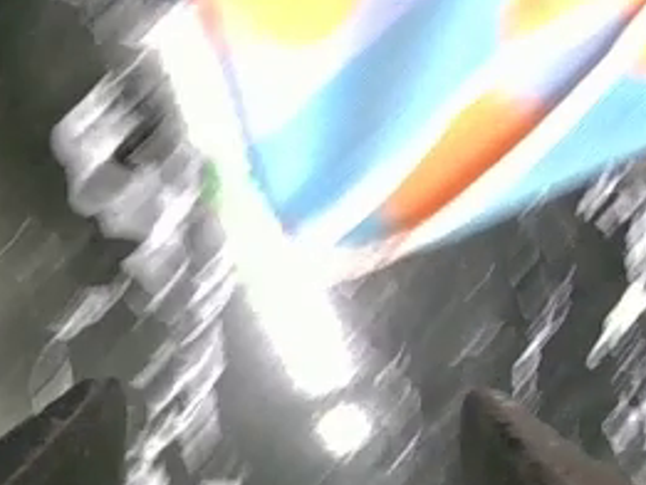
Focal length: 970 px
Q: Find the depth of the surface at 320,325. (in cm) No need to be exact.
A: 28
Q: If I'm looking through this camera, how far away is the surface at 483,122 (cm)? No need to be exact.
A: 28
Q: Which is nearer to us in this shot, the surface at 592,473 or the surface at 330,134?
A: surface at 592,473
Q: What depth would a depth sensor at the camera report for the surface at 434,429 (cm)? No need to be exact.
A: 30
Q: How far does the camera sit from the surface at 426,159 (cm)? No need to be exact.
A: 28
